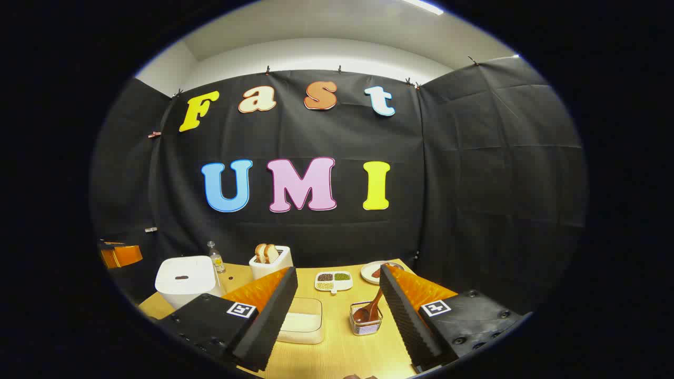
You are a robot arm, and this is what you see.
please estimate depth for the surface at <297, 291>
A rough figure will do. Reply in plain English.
The surface at <297, 291> sits about 561 millimeters away.

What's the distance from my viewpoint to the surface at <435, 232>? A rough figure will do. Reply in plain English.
Its depth is about 929 millimeters.

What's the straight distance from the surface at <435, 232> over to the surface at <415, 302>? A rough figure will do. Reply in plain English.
~1059 millimeters

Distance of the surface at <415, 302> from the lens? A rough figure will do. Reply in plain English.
Approximately 71 millimeters.

